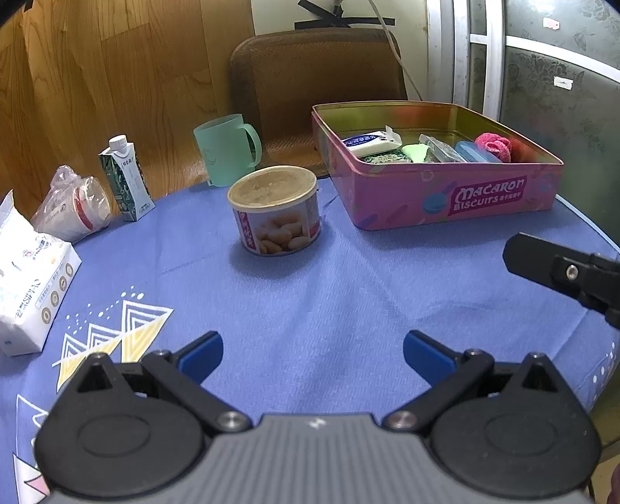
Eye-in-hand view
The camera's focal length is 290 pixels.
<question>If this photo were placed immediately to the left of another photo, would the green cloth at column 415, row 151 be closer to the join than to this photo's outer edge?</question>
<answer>Yes.</answer>
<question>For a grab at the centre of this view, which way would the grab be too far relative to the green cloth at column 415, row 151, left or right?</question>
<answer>Left.</answer>
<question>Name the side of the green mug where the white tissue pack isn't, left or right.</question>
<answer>Left.</answer>
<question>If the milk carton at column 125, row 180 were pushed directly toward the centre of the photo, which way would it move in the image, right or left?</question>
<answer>Right.</answer>
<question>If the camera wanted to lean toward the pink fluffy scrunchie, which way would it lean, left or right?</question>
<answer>Right.</answer>
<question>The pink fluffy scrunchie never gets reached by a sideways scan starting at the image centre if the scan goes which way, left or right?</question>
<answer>Left.</answer>
